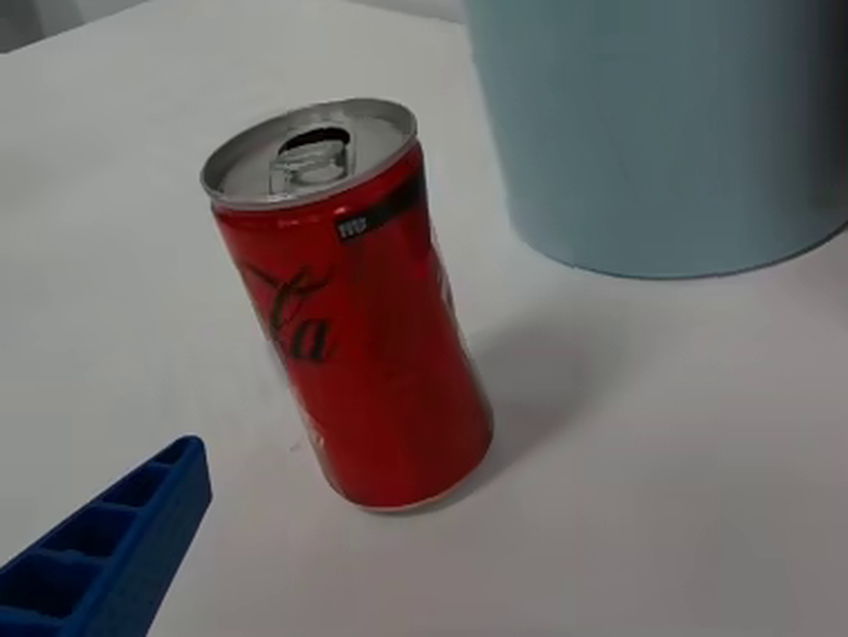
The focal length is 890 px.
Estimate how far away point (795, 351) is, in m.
0.268
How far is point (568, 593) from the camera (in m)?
0.211
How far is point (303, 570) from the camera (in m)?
0.231
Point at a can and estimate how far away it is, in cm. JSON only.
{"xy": [335, 234], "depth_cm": 19.4}
